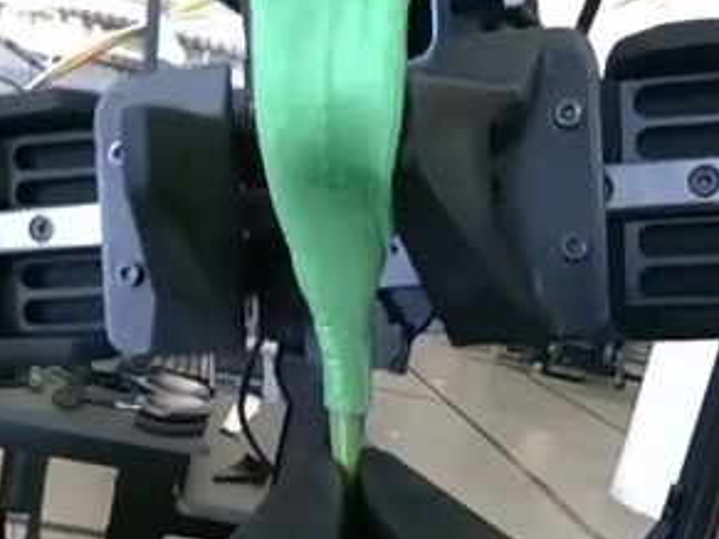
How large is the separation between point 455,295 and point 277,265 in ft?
0.184

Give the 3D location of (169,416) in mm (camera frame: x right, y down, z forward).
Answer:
(-246, 189, 1001)

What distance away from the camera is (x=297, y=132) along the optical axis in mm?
90

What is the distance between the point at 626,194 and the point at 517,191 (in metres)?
0.026

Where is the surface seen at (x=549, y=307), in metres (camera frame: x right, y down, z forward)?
(0.035, 0.008, 0.155)

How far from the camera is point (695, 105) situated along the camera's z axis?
0.582ft

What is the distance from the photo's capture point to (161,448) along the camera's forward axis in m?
0.969

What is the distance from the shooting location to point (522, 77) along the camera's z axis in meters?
0.155

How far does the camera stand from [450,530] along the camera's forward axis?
0.258ft

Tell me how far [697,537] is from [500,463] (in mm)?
4264

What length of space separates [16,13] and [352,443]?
571.8 centimetres

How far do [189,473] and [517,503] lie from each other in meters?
3.403

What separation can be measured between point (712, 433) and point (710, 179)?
0.599 m

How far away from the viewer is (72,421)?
3.176 feet

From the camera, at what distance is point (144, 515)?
100.4 cm

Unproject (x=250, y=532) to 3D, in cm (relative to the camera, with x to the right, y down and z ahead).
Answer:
(-1.1, 2.6, 7.6)

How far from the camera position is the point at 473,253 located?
0.121 metres

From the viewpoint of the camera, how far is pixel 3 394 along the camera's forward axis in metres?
0.995
